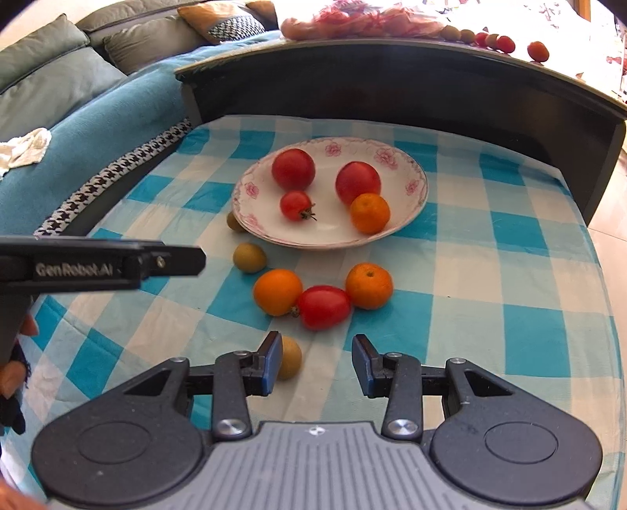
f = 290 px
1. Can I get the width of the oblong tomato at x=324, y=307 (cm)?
Just about 3.5 cm.
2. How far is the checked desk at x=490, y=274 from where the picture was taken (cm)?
Close to 20.6 cm.
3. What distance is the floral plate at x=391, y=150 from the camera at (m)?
Approximately 0.288 m.
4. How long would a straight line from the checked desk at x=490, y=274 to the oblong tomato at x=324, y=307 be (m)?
It comes to 0.138 m.
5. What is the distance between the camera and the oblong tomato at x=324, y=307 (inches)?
I'd say 7.4 in.
